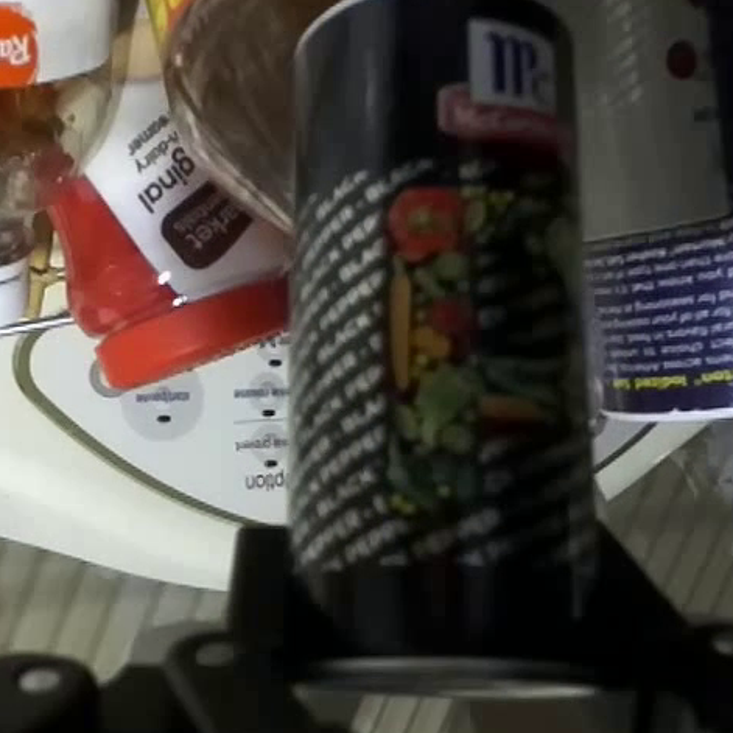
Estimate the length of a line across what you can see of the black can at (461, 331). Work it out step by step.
Actual span ≈ 3.6 cm
Endpoints: (293, 340), (578, 325)
Span in the image = √((578 − 293)² + (340 − 325)²) = 285 px
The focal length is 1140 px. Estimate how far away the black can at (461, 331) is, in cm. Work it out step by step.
Depth = focal length × actual span ÷ span in the image = 1140 × 3.6 ÷ 285 = 14.4 cm
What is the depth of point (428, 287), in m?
0.141
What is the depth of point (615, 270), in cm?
33.3
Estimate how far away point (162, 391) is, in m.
0.489
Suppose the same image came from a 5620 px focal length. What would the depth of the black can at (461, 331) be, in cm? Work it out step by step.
Depth = focal length × actual span ÷ span in the image = 5620 × 3.6 ÷ 285 = 71.0 cm
